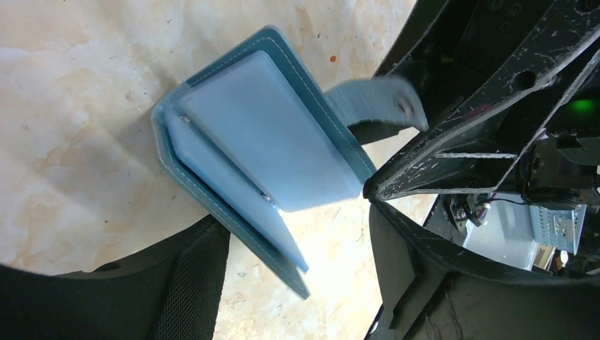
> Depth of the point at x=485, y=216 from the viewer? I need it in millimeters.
497 millimeters.
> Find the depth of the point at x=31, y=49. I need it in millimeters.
125 millimeters.
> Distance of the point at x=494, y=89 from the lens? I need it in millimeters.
128 millimeters.
